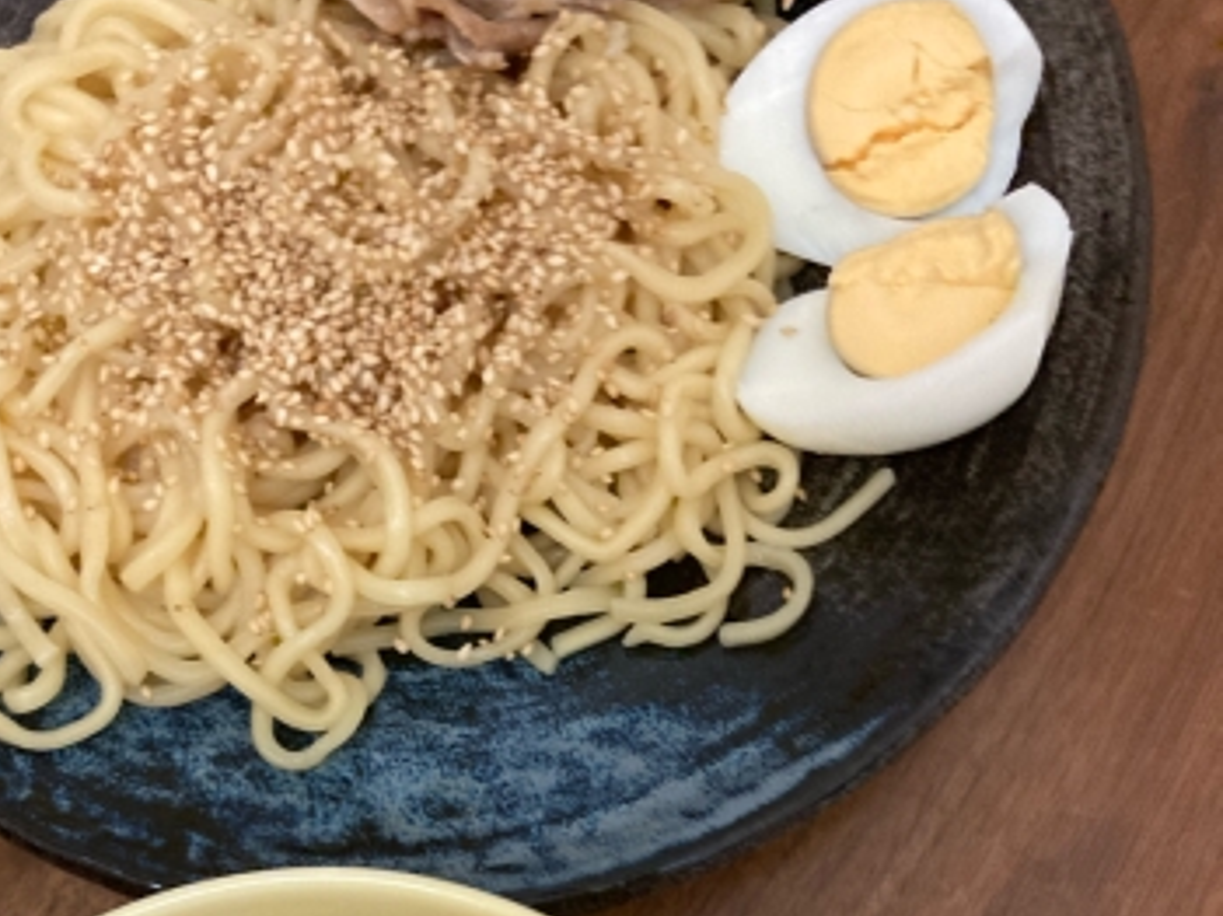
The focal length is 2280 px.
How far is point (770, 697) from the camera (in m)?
0.358
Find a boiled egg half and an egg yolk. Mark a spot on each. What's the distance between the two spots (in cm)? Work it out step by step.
Boiled egg half: at (913, 333), depth ≈ 36.5 cm
Egg yolk: at (903, 106), depth ≈ 37.4 cm
Difference across the image ≈ 3.9 cm
Depth difference = 37.4 - 36.5 = 0.9 cm
Distance = sqrt(difference across the image^2 + depth difference^2) = sqrt(3.9^2 + 0.9^2) = 4.0 cm
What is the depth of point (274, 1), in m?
0.401
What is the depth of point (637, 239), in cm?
39.4
